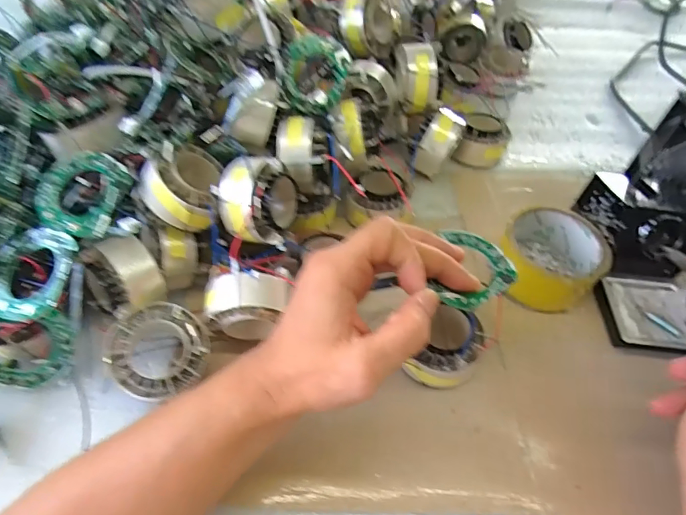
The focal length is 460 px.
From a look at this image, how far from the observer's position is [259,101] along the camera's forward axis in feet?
1.24

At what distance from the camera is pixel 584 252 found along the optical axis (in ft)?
1.40

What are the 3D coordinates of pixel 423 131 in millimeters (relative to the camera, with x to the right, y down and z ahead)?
(81, -128, 474)

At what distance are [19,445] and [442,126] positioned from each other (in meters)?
0.44

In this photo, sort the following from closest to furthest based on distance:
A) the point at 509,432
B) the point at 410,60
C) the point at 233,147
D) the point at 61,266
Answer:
the point at 61,266 < the point at 509,432 < the point at 233,147 < the point at 410,60

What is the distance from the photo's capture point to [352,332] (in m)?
0.25

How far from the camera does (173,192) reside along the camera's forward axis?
1.093 feet

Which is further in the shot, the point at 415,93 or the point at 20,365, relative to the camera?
the point at 415,93

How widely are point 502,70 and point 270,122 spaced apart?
0.37 meters

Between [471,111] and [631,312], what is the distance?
0.937ft

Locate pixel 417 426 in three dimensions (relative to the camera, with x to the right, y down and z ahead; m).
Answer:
(0.056, 0.129, 0.357)

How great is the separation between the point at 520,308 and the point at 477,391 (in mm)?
98

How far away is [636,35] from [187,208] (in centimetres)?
79.3

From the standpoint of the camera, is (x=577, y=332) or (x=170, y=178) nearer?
(x=170, y=178)

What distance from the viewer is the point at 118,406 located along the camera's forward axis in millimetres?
348

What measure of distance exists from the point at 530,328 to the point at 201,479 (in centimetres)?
29.1

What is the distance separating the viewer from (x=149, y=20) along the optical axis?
44.8 centimetres

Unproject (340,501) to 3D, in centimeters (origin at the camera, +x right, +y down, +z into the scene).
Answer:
(-0.2, 16.3, 31.0)

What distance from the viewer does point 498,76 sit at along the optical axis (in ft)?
2.00

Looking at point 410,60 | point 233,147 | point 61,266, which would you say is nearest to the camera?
point 61,266

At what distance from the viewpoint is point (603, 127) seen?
0.61 m

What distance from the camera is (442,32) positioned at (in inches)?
25.00

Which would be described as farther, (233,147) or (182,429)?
(233,147)
